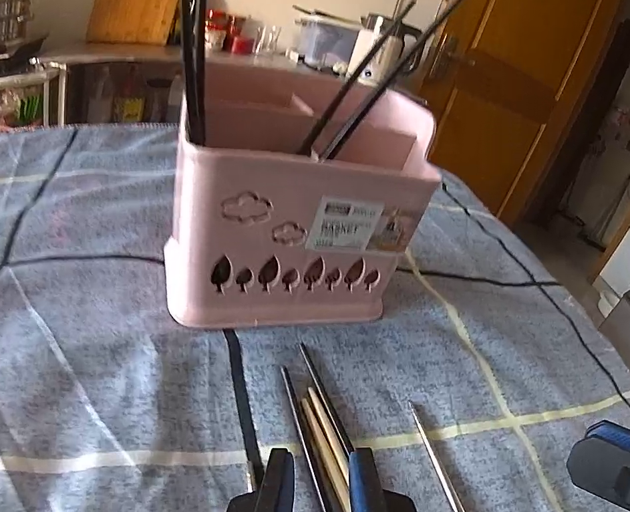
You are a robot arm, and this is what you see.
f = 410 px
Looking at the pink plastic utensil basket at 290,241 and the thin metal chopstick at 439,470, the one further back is the pink plastic utensil basket.
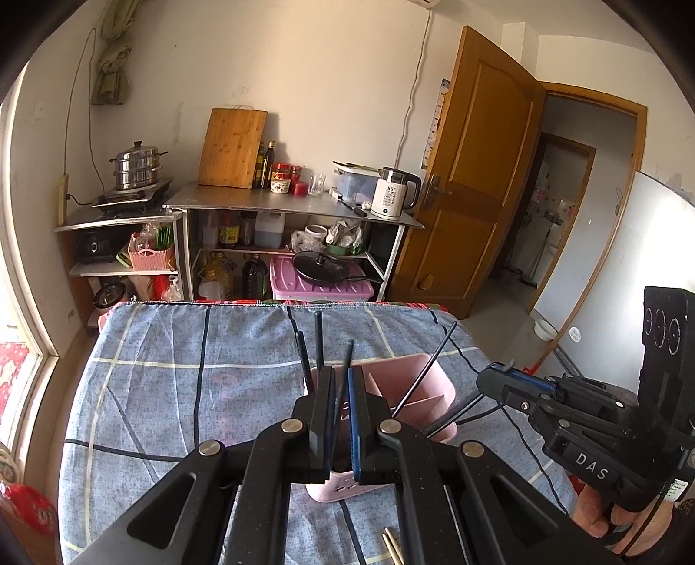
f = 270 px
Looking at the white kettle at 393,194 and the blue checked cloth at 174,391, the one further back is the white kettle.
